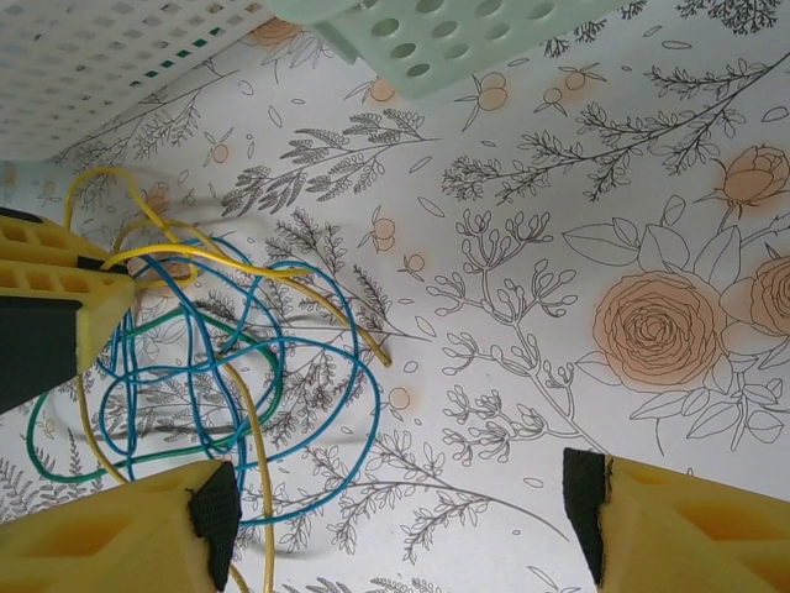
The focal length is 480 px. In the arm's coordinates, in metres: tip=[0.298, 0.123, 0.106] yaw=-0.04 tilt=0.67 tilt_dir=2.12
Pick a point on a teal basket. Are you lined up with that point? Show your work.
Teal basket: pixel (421, 43)
Going straight down, the gripper lands at: (503, 414)
Error right in the image ≈ -0.013 m
Error up in the image ≈ 0.124 m
Image right, in the arm's axes = (cos(yaw), sin(yaw)) = (cos(-0.04), sin(-0.04)) = (0.999, -0.040)
Image up, in the arm's axes = (-sin(yaw), cos(yaw)) = (0.040, 0.999)
Move = error right × image right + error up × image up = -0.013 × (0.999, -0.040) + 0.124 × (0.040, 0.999) = (-0.008, 0.124) m
Target = tip + move = (0.298, 0.123) + (-0.008, 0.124) = (0.290, 0.247) m
Length of the move = √((-0.008)² + 0.124²) = 0.124 m
Lined up (within 0.02 m)? 0.124 ≥ 0.02, so no
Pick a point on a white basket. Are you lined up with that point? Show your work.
White basket: pixel (80, 61)
Going straight down, the gripper lands at: (503, 414)
Error right in the image ≈ -0.156 m
Error up in the image ≈ 0.145 m
Image right, in the arm's axes = (cos(yaw), sin(yaw)) = (cos(-0.04), sin(-0.04)) = (0.999, -0.040)
Image up, in the arm's axes = (-sin(yaw), cos(yaw)) = (0.040, 0.999)
Move = error right × image right + error up × image up = -0.156 × (0.999, -0.040) + 0.145 × (0.040, 0.999) = (-0.150, 0.151) m
Target = tip + move = (0.298, 0.123) + (-0.150, 0.151) = (0.148, 0.274) m
Length of the move = √((-0.150)² + 0.151²) = 0.213 m
Lined up (within 0.02 m)? 0.213 ≥ 0.02, so no
